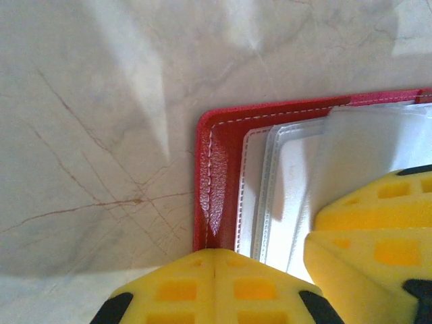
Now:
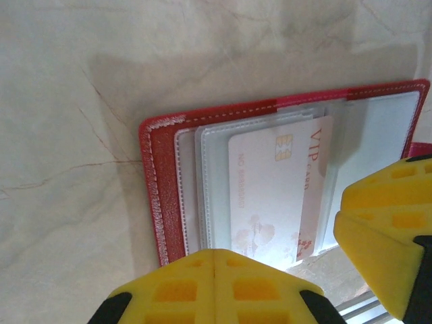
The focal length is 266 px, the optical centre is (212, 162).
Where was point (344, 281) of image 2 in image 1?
hidden
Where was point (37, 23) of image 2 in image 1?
out of view
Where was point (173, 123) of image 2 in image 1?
moved
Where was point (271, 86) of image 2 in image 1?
[306, 92]
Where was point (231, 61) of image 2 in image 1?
[260, 59]
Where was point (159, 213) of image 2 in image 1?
moved
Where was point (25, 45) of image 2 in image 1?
out of view
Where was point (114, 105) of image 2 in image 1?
[92, 125]
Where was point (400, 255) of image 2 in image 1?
moved
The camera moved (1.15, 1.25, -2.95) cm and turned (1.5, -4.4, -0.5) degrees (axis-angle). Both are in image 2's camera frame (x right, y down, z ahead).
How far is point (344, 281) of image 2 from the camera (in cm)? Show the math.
Same point in image 1: hidden, so can't triangulate
Depth: about 21.1 cm
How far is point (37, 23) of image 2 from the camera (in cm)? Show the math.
Same point in image 1: out of view, so can't triangulate
Depth: about 7.4 cm
